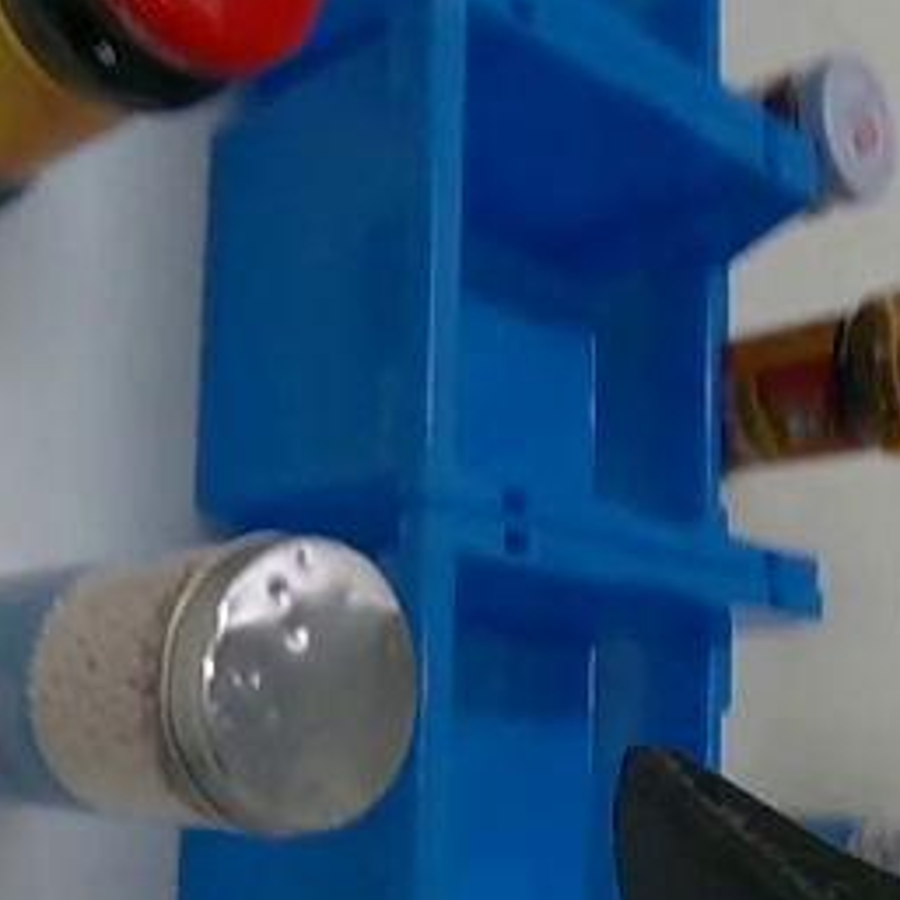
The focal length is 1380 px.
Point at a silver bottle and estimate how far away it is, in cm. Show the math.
Location: (141, 688)
Edge pixels: (133, 565), (133, 814)
Apparent size = 814 − 565 = 249 px
True size ≈ 5.1 cm
Depth = focal length × true size / apparent size = 1380 × 5.1 / 249 = 28.3 cm
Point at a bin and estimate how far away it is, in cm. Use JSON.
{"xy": [527, 295], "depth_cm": 55.2}
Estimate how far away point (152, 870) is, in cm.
42.1
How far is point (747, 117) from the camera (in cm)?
46.3
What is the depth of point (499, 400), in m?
0.539
